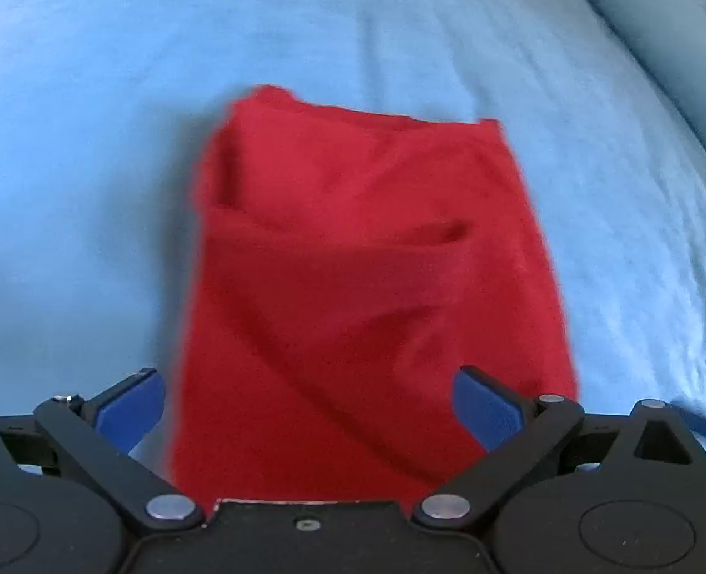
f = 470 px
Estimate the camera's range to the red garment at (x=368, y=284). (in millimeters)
about 223mm
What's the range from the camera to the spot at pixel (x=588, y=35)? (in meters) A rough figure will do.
about 0.67m
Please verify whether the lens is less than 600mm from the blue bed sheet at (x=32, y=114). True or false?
true
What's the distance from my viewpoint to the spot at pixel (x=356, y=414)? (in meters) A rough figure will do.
about 0.21m
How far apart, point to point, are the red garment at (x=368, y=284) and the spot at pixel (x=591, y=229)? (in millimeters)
about 253mm
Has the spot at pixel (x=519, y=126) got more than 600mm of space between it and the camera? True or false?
false
